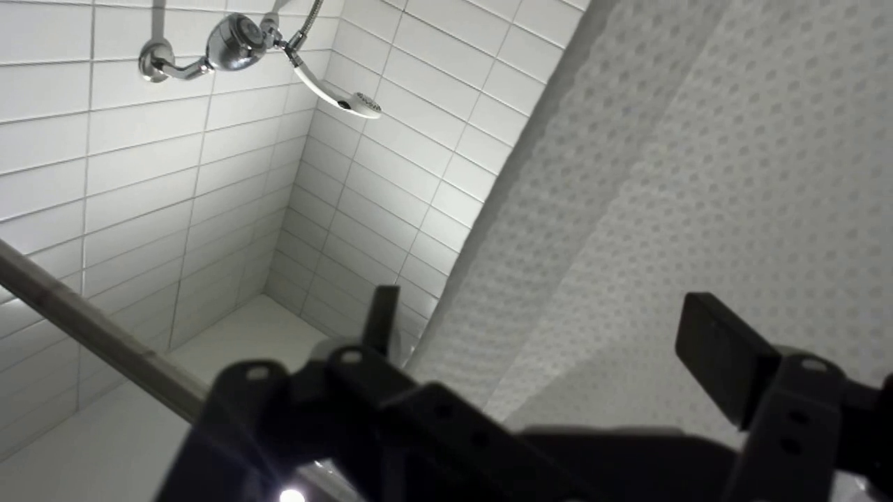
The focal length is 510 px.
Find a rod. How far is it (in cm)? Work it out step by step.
Position in the image: (104, 335)
Edges: (85, 347), (107, 316)
Apparent size = sqrt((107 - 85)**2 + (347 - 316)**2) = 38 px
True size ~ 2.5 cm
Depth = focal length * true size / apparent size = 510 * 2.5 / 38 = 33.6 cm
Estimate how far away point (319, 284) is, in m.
1.483
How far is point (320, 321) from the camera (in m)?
1.536
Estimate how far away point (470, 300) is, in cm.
21.9
